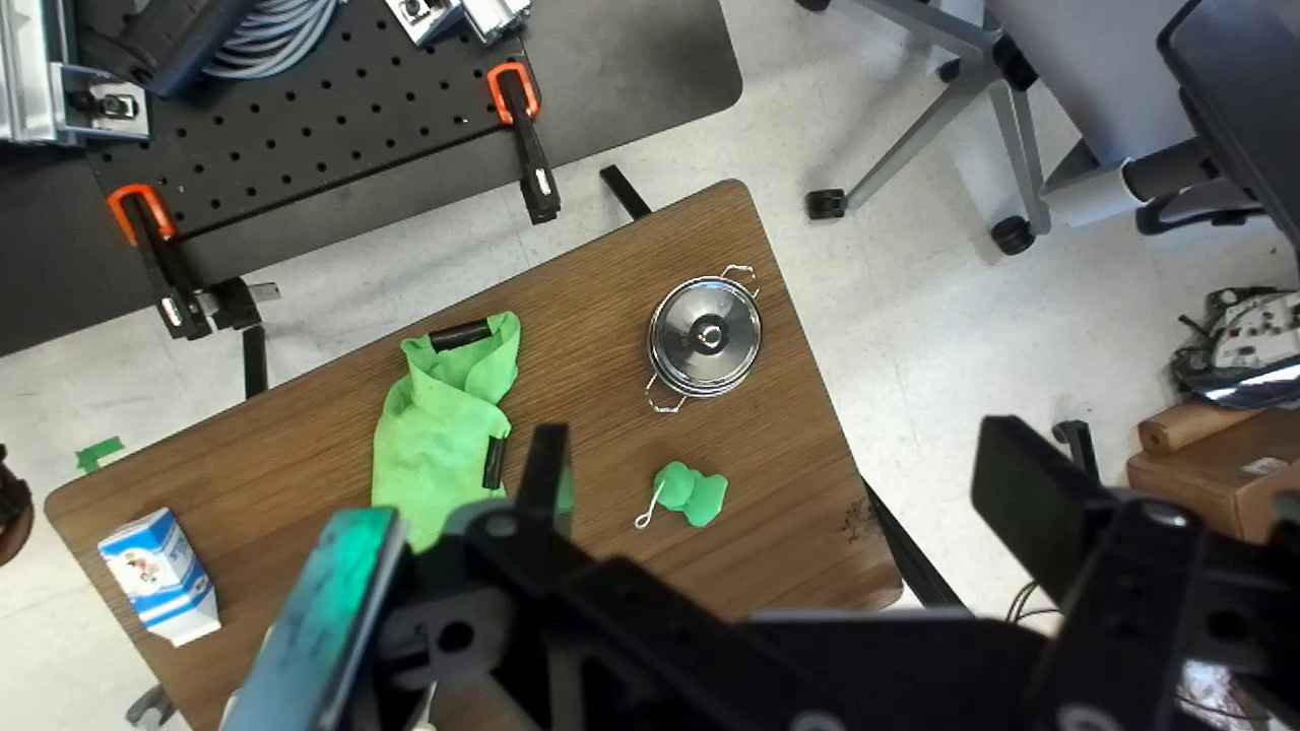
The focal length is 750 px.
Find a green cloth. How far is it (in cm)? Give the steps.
Pixel: (440, 419)
Edge pixels: (379, 422), (506, 436)
Size in the image = sqrt((506 - 379)^2 + (436 - 422)^2) = 128 px
Physical size: about 10.2 cm
Distance from the camera = focal length * physical size / size in the image = 750 * 10.2 / 128 = 59.8 cm
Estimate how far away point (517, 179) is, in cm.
58.6
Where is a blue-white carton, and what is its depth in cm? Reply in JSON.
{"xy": [146, 551], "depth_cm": 57.3}
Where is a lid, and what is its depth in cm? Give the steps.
Pixel: (706, 326)
Edge pixels: (663, 378), (749, 293)
Size in the image = sqrt((749 - 663)^2 + (378 - 293)^2) = 121 px
Physical size: about 10.3 cm
Distance from the camera = focal length * physical size / size in the image = 750 * 10.3 / 121 = 63.8 cm
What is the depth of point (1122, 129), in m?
0.78
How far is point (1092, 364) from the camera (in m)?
1.49
